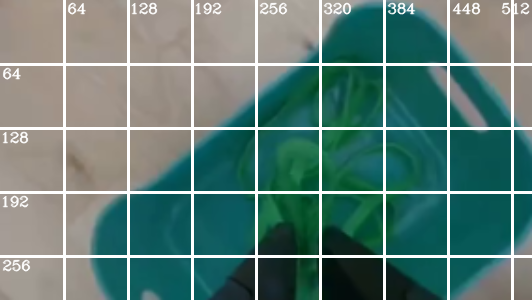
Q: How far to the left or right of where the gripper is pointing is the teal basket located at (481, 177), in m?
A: 0.078 right
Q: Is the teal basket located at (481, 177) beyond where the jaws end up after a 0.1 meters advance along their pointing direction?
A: no
